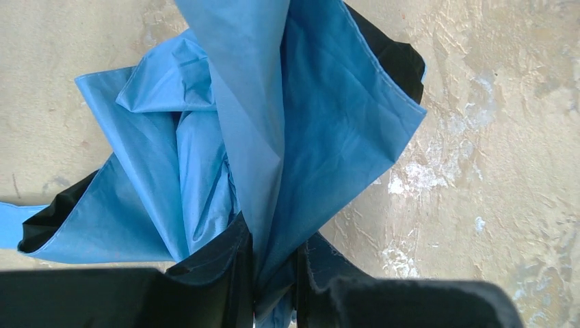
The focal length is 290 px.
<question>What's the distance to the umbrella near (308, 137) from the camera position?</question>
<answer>0.110 m.</answer>
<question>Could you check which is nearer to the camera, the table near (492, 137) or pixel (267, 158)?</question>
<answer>Pixel (267, 158).</answer>
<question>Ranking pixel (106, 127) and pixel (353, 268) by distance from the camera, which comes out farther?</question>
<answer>Pixel (106, 127).</answer>
